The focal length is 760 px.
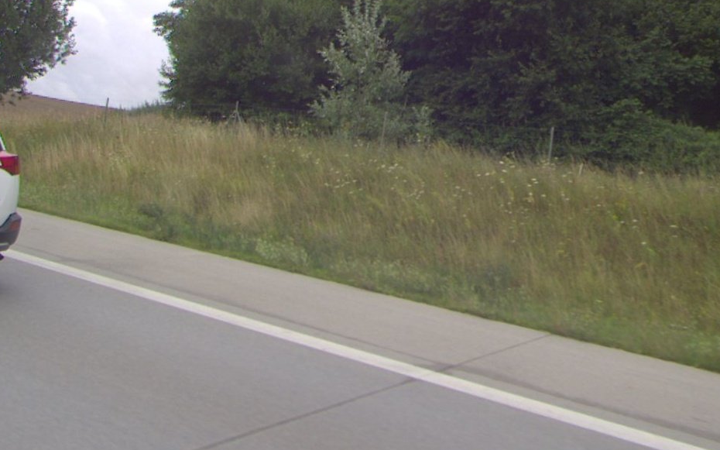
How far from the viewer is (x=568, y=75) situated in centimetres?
2828

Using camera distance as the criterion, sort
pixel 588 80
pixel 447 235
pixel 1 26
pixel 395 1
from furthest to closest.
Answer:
1. pixel 1 26
2. pixel 395 1
3. pixel 588 80
4. pixel 447 235

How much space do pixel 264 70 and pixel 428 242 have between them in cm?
2169

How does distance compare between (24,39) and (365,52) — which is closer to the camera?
(365,52)

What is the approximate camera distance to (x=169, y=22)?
139 ft

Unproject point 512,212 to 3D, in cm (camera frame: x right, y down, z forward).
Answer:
(288, -22, 1425)

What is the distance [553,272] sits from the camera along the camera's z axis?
13.0 metres

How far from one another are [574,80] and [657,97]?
10.1ft

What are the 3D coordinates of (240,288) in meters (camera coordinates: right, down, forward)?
(-1.30, 0.67, 8.57)

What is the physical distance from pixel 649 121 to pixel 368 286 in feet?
68.8

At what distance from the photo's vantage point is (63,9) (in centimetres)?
3566

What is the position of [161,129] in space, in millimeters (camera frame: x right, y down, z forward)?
(-5856, -2721, 22763)

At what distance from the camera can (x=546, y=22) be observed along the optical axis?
2732cm

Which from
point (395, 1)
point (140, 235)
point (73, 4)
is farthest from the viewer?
point (73, 4)

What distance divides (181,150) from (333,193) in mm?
6283

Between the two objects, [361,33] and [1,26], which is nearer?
[361,33]

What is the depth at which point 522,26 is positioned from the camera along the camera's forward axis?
89.1ft

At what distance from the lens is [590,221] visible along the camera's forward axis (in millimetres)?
13888

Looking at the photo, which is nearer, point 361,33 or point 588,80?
point 361,33

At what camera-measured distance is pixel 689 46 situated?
27770mm

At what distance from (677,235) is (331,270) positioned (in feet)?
20.5

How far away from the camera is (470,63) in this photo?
115 feet

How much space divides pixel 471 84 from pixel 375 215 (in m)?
15.4
